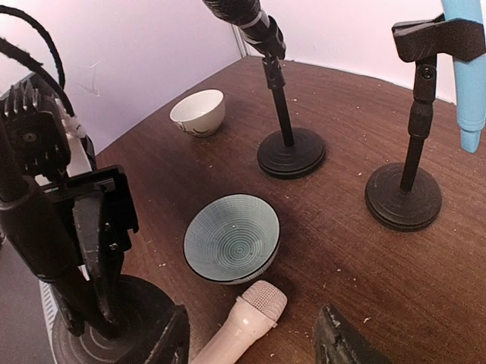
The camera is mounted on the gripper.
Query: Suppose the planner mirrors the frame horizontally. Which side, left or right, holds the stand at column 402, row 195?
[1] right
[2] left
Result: 2
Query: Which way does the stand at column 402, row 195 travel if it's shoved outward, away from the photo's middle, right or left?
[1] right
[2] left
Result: 1
